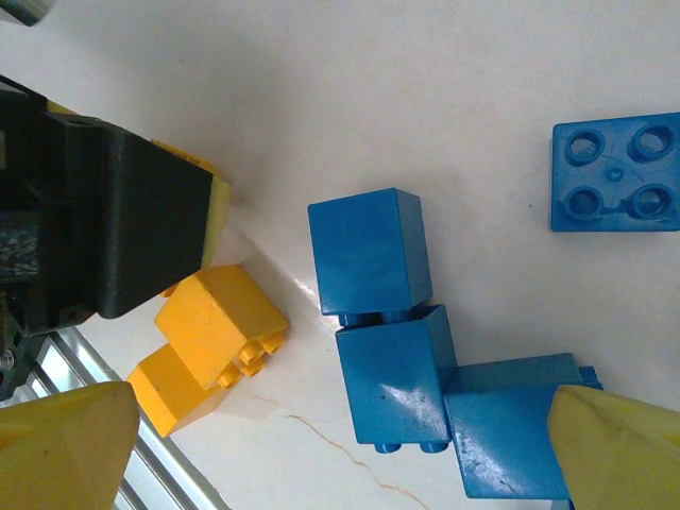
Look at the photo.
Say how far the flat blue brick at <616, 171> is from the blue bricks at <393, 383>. about 8.9cm
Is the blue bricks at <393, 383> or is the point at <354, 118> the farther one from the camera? the point at <354, 118>
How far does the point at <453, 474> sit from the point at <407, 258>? about 8.9cm
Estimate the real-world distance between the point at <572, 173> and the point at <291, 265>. about 11.2cm
